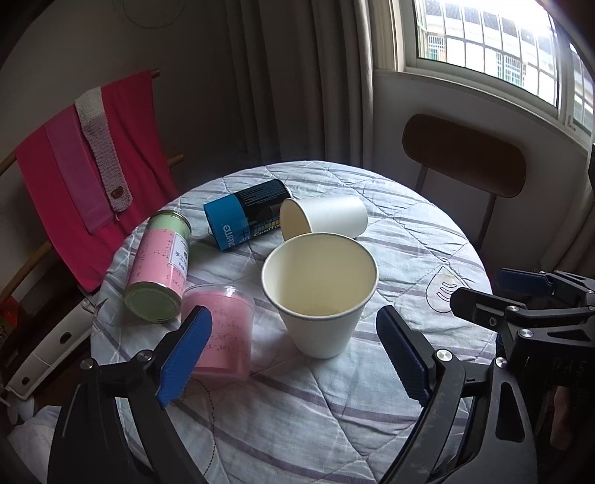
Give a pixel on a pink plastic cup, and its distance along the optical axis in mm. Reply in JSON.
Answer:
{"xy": [223, 335], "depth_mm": 151}

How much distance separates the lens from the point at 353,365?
0.553 ft

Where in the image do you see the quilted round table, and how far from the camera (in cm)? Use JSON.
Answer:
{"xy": [335, 402], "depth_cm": 14.7}

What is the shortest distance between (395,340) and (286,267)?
0.316ft

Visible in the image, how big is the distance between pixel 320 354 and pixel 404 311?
0.094 m

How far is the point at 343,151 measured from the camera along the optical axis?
85.1 centimetres

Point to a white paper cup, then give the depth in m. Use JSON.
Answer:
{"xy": [321, 294], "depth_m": 0.185}

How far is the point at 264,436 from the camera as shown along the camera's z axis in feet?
0.426

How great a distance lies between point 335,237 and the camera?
0.165 metres

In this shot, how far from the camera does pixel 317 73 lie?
2.293 feet

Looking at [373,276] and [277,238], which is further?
[277,238]

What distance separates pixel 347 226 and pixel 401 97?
0.729 metres

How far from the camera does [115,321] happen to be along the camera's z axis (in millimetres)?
214

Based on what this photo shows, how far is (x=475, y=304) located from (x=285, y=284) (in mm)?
130

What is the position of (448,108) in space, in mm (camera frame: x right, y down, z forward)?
(531, -467, 539)

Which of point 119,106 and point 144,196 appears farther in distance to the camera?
point 144,196

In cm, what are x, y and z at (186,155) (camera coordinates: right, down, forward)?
(-62.5, -53.1, 117.9)

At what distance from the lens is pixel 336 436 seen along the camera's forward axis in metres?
0.125

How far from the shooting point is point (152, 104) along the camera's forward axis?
736 mm

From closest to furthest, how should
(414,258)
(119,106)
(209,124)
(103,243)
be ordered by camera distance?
(414,258) < (119,106) < (103,243) < (209,124)
